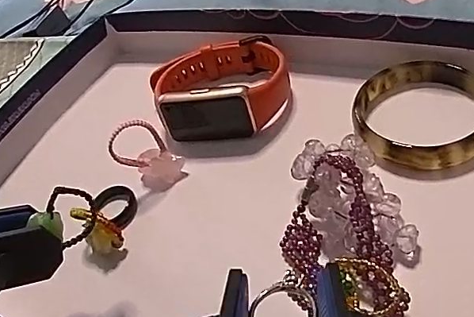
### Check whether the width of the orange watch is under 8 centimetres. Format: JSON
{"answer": true}

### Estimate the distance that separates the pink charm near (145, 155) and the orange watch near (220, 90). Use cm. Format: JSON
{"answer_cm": 4.4}

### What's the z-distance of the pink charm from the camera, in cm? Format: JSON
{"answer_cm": 21.0}

